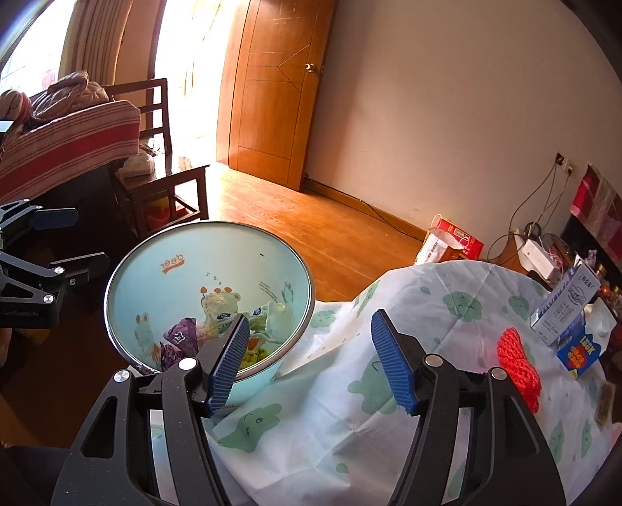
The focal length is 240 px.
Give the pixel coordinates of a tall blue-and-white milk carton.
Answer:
(564, 308)

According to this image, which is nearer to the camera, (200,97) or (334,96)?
(334,96)

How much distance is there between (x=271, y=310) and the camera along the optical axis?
0.892 ft

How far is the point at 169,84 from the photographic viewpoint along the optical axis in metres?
2.140

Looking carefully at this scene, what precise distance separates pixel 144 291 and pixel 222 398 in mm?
254

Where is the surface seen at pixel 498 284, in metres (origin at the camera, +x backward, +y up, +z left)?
(-0.285, -0.046, -0.299)

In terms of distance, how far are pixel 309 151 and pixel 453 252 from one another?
1.277 meters

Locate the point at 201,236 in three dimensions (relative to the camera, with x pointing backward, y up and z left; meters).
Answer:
(-0.302, 0.026, 0.144)

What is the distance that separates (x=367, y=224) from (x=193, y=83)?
2989 mm

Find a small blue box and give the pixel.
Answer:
[579, 352]

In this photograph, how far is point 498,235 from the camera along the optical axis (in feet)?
4.120

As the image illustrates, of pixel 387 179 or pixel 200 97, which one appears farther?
pixel 200 97

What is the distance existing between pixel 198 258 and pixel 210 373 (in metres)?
0.283

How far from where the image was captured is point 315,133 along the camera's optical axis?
64.99 inches

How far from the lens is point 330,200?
1.822 metres

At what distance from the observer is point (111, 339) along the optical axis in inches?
5.56

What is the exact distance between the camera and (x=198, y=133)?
280.0 cm

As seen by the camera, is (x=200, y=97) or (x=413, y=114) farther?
(x=200, y=97)

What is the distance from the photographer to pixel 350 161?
1630mm
